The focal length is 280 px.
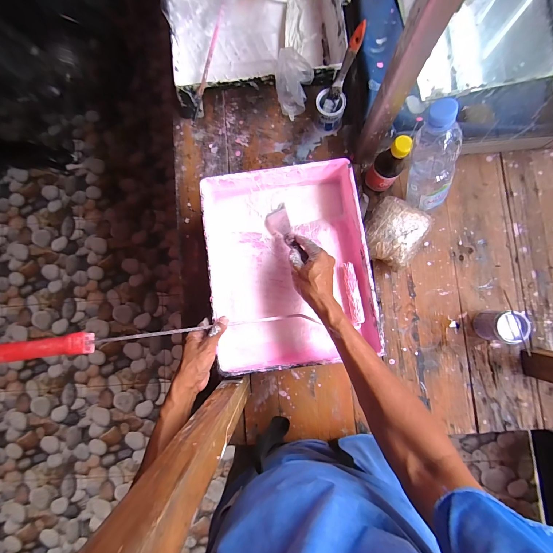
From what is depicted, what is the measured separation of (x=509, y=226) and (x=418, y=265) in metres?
0.191

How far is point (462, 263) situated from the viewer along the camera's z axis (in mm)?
543

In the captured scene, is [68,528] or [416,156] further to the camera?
[416,156]

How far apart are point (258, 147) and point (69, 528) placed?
0.612m

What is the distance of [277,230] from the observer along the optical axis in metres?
0.533

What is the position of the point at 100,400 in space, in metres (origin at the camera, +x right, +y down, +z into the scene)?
(-0.823, 0.583, 1.291)

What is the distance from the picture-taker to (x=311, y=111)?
0.585m

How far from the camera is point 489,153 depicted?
54.9 centimetres

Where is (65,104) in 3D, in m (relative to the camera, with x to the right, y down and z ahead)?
(-0.912, -0.743, 1.190)

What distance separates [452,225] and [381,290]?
0.194m

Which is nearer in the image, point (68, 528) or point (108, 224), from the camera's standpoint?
point (68, 528)

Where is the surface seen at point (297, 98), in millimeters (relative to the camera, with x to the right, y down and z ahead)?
(38, -318, 493)

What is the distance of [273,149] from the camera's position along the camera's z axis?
1.942 feet

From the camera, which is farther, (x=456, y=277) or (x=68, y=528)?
(x=456, y=277)

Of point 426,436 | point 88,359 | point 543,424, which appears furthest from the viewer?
point 88,359

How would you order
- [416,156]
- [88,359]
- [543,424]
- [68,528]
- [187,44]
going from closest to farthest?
[68,528]
[416,156]
[543,424]
[187,44]
[88,359]

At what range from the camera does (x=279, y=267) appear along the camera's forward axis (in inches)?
20.55

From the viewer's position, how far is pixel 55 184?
1.419 m

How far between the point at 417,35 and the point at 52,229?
1691mm

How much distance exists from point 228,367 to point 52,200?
1527 millimetres

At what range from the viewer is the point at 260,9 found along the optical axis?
0.588 metres

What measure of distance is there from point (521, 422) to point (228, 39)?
95.7 centimetres

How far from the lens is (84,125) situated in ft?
4.643
